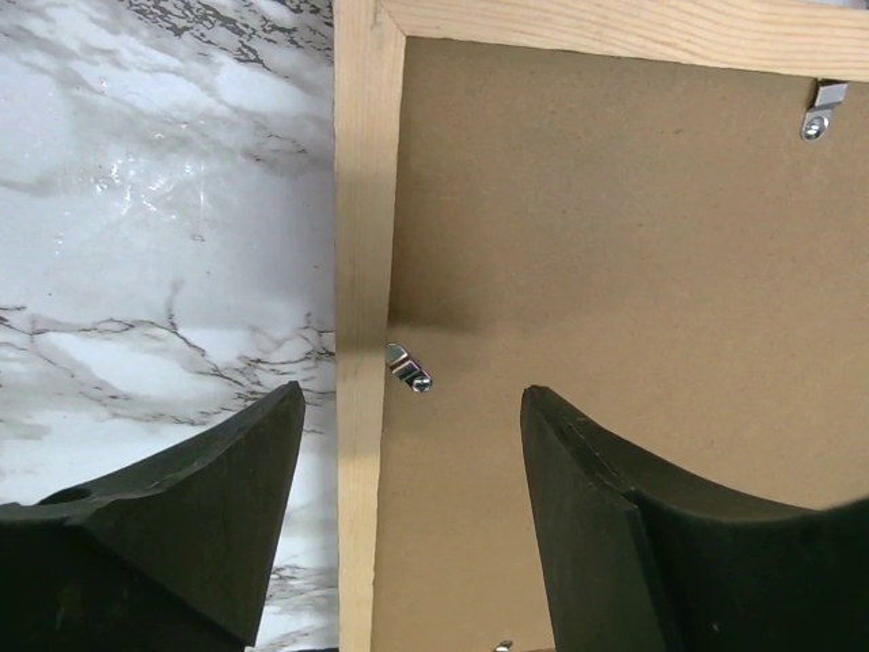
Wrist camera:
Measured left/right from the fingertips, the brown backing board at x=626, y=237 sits 2.6 in to the right.
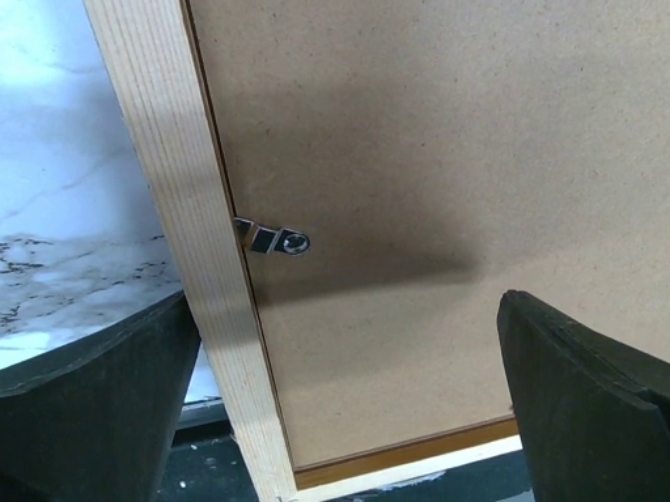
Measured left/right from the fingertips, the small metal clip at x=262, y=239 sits 0.9 in to the left.
